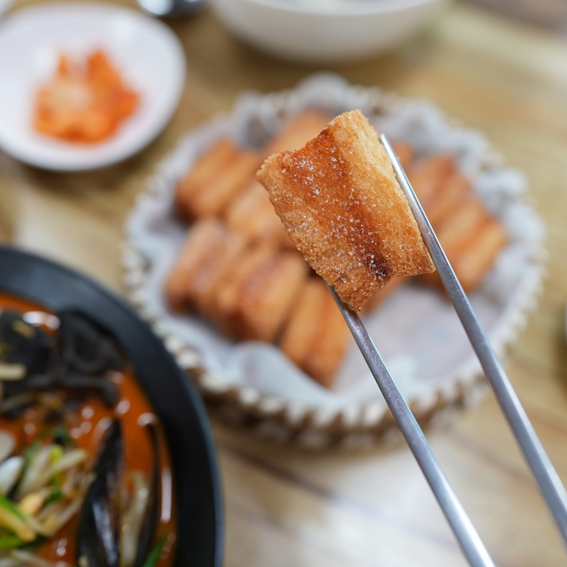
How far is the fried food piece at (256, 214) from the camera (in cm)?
32.2
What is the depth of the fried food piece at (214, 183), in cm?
33.3
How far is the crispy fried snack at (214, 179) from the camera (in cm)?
33.3
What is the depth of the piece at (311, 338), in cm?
28.1
